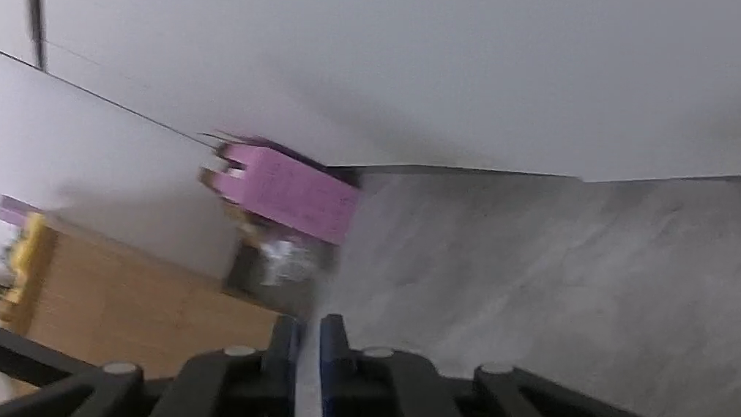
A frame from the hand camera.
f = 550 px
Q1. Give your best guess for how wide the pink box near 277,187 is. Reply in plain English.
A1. The real width of the pink box near 277,187 is roughly 13.5 centimeters.

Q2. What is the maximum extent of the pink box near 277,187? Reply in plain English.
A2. In the real world, the longest dimension of the pink box near 277,187 is about 28.9 centimeters.

